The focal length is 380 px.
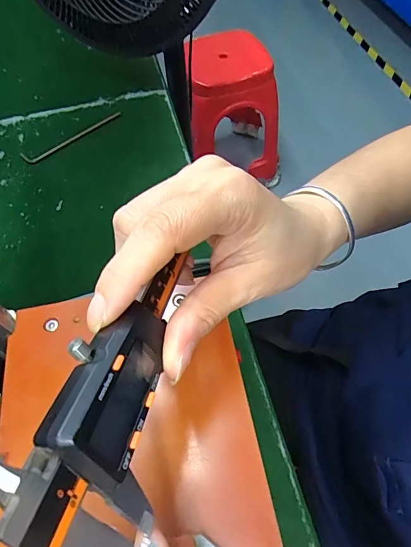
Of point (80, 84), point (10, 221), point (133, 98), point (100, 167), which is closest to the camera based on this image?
point (10, 221)

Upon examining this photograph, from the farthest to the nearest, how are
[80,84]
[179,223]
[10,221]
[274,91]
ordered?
[274,91]
[80,84]
[10,221]
[179,223]

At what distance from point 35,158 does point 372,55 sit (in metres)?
2.081

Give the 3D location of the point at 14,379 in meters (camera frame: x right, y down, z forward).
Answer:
(-0.116, 0.064, 0.229)

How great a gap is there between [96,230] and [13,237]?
0.094 meters

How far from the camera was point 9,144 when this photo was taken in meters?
0.515

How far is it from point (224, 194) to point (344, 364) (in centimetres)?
29.3

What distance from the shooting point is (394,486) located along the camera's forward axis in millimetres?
199

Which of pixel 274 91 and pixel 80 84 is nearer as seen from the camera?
pixel 80 84

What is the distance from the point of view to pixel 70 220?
0.441 metres

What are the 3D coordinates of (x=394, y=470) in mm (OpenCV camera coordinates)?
(100, 104, 200)

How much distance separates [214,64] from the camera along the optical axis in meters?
1.222

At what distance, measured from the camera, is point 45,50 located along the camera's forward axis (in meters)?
0.640

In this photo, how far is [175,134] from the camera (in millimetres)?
506

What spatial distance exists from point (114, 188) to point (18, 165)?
0.138 metres

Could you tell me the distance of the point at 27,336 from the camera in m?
0.242

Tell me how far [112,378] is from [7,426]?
0.443ft

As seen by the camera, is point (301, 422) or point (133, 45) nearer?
point (301, 422)

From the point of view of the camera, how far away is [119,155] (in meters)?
0.504

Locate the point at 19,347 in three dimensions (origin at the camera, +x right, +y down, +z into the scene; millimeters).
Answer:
(-117, 47, 238)

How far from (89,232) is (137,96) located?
254 mm

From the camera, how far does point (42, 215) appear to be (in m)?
0.446

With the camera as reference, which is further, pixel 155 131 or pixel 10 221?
pixel 155 131
